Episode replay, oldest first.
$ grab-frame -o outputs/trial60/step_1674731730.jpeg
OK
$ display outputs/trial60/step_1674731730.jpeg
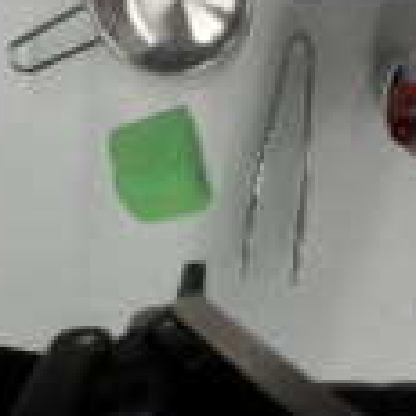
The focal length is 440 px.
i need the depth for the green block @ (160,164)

roughly 413 mm

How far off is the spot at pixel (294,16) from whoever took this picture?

roughly 393 mm

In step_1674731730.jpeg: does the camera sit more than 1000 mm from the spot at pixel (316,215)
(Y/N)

N

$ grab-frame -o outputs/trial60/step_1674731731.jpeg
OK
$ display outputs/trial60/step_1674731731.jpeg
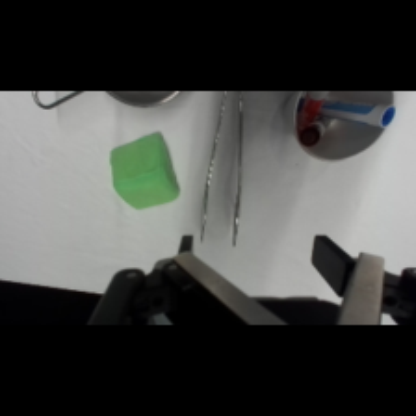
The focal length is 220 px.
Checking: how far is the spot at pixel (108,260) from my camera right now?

roughly 423 mm

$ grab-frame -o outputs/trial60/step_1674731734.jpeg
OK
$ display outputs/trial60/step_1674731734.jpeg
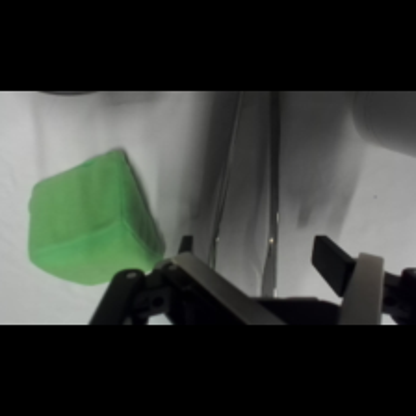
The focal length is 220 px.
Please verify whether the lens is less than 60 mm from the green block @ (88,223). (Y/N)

N

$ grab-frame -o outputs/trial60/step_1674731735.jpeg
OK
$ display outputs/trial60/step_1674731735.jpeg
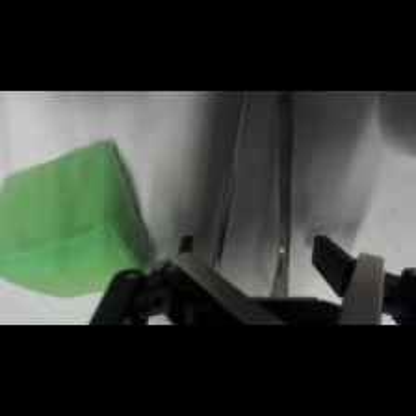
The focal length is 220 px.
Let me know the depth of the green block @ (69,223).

roughly 130 mm

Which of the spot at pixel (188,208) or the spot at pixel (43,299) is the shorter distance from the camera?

the spot at pixel (188,208)

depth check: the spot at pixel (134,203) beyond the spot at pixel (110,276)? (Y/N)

Y

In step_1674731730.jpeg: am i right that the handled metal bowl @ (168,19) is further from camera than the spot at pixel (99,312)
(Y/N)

N

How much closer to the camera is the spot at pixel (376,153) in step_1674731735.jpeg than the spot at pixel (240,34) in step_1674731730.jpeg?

217 mm

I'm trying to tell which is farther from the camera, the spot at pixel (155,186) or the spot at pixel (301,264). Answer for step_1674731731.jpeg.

the spot at pixel (301,264)

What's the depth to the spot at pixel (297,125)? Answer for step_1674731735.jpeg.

roughly 150 mm

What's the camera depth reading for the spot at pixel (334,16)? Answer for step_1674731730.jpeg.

roughly 388 mm

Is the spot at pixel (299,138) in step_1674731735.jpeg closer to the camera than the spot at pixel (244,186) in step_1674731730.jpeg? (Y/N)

Y

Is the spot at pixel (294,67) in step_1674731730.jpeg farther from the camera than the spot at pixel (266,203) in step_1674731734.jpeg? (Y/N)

Y

